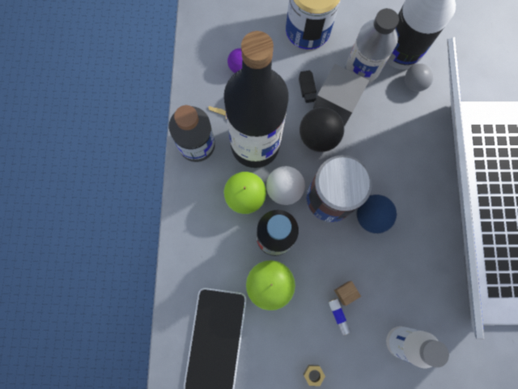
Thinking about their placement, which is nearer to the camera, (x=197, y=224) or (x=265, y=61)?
(x=265, y=61)

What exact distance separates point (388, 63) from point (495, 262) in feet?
1.137

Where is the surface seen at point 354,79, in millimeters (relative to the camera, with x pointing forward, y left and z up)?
(694, -142, 169)

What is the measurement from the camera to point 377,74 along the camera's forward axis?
2.379 ft

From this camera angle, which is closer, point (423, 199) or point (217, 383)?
point (217, 383)

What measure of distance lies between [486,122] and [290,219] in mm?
363

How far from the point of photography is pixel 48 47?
1.484 meters

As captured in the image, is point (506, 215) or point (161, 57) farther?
point (161, 57)

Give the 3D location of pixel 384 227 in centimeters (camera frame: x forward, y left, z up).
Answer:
(66.2, -17.6, -4.6)

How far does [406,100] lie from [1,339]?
1.233 m

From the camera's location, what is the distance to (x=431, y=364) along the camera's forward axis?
1.788 ft

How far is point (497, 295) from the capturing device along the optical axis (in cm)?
67.8

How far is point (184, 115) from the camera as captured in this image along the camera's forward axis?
612 mm

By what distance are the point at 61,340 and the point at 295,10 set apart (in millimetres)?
1099

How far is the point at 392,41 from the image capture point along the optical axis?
641 millimetres

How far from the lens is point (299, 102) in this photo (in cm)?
74.7

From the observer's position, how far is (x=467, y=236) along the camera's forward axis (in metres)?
0.506
